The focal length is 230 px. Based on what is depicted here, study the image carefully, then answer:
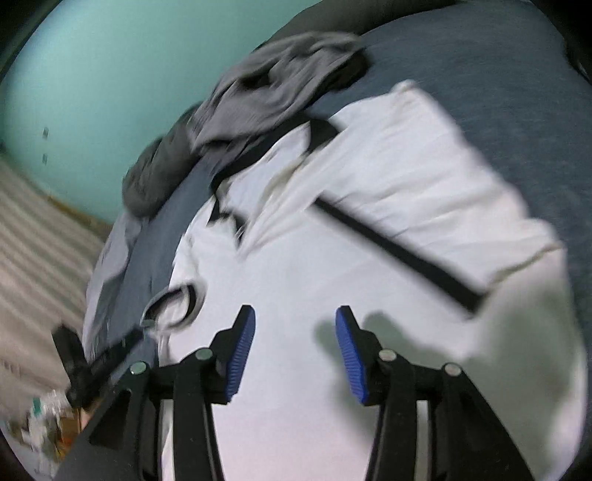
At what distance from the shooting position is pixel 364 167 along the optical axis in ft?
0.582

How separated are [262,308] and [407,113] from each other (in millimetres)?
225

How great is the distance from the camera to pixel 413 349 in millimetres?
105

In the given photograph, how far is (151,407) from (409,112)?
10.25 inches

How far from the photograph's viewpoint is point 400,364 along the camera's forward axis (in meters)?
0.071

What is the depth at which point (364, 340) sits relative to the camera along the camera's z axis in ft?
0.291

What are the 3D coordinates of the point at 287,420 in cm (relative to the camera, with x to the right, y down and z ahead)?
(-0.6, 11.6, 12.9)

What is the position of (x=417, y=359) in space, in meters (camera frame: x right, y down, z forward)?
(0.065, 0.057, 0.102)

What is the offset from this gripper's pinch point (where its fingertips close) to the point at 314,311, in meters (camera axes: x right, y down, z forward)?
(0.012, 0.004, 0.031)

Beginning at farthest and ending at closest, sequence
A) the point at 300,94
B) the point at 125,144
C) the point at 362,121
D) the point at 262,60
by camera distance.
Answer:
1. the point at 125,144
2. the point at 262,60
3. the point at 300,94
4. the point at 362,121

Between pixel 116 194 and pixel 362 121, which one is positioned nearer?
pixel 362 121

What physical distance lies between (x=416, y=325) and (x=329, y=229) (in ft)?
0.344

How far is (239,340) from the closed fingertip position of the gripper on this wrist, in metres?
0.051

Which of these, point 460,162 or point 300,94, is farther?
point 300,94

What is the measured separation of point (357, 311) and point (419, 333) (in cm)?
4.4

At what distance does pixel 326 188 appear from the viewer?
0.193 meters

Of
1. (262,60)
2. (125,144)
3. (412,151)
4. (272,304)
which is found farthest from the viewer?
(125,144)

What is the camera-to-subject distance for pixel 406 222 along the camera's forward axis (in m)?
0.135

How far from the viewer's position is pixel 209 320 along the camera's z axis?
245 mm

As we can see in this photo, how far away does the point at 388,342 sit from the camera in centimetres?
11.8

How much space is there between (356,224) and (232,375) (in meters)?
0.129

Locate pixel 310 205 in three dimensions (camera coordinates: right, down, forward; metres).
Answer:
(0.013, -0.047, 0.211)

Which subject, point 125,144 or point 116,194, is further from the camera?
point 116,194

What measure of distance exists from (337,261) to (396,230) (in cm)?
5.0

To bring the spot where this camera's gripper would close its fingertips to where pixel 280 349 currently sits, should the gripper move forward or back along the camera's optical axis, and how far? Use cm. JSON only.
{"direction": "forward", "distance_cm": 3.4}

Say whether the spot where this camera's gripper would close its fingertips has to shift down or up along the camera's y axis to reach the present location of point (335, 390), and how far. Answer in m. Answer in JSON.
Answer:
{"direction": "down", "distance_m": 0.047}

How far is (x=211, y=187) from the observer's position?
378 mm
